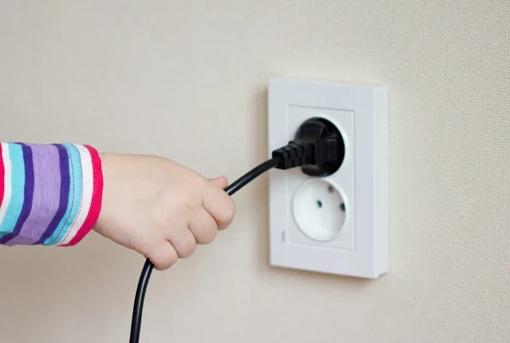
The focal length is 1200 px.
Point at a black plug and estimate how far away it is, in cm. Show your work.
Position in the image: (314, 149)
Edge pixels: (276, 165), (342, 139)
Apparent size = √((342 - 276)² + (165 - 139)²) = 71 px
Physical size ≈ 4.6 cm
Depth = focal length × physical size / apparent size = 1200 × 4.6 / 71 = 77.7 cm
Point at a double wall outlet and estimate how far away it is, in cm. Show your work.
Position in the image: (340, 196)
Edge pixels: (328, 84), (335, 272)
Apparent size = √((335 - 328)² + (272 - 84)²) = 188 px
Physical size ≈ 12.3 cm
Depth = focal length × physical size / apparent size = 1200 × 12.3 / 188 = 78.5 cm
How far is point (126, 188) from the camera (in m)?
0.742
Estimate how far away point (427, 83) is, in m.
0.761
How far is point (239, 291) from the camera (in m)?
0.862
